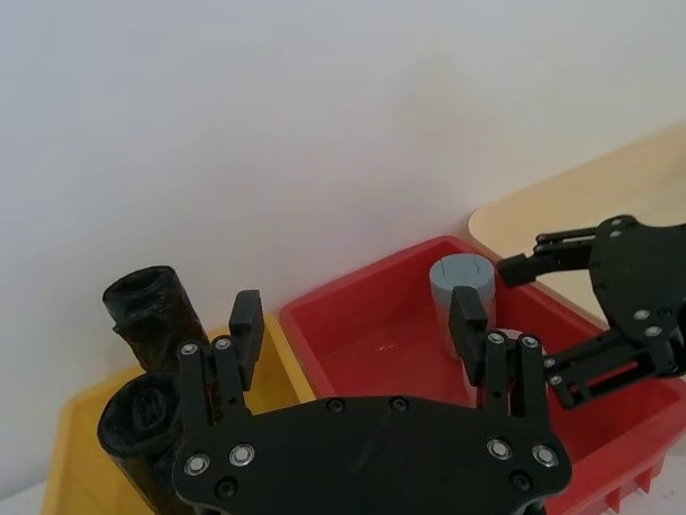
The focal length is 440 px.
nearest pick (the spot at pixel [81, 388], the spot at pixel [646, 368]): the spot at pixel [646, 368]
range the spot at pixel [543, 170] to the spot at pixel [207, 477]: 46 cm
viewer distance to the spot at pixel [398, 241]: 42 cm
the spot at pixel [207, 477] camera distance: 10 cm
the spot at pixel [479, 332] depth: 15 cm
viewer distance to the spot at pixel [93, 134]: 29 cm
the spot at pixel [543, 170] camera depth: 47 cm
